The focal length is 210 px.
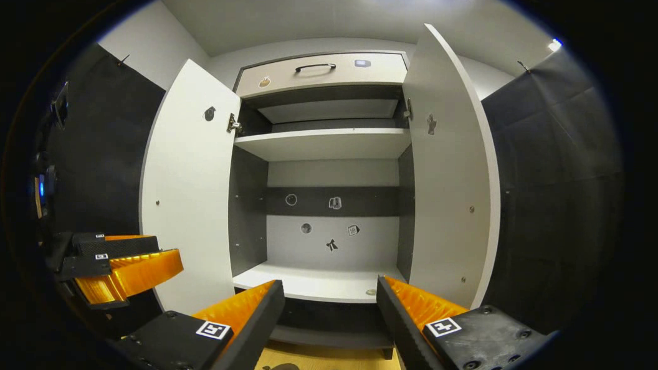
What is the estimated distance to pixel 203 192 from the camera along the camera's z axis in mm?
387

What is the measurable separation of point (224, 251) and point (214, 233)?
7.2cm

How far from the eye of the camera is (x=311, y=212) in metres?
0.72

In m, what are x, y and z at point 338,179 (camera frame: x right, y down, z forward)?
(0.036, -0.025, 0.728)

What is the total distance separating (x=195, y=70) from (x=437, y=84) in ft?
1.64

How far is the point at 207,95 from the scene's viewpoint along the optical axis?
370 mm

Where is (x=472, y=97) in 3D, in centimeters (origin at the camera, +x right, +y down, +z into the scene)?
(17.1, -12.1, 16.6)

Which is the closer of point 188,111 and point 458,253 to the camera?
point 458,253

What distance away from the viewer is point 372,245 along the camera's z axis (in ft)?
2.21

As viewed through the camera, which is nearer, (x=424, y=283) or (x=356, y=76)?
(x=424, y=283)

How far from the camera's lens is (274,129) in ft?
2.60

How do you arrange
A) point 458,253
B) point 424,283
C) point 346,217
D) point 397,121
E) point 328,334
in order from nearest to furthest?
point 458,253, point 424,283, point 328,334, point 397,121, point 346,217

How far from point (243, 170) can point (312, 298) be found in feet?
1.52

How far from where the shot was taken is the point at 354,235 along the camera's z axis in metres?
0.69

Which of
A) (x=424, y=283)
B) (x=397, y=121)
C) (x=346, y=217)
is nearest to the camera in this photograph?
(x=424, y=283)

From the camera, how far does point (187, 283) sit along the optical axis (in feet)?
0.93

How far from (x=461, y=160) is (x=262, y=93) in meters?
0.55

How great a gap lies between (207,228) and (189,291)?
0.18m

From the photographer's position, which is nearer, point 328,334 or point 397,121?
point 328,334

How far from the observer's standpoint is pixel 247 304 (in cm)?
9.6

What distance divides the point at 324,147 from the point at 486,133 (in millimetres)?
478

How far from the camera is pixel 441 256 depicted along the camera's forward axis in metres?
0.25

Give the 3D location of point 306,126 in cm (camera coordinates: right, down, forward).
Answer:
(-9.2, -27.5, 77.6)
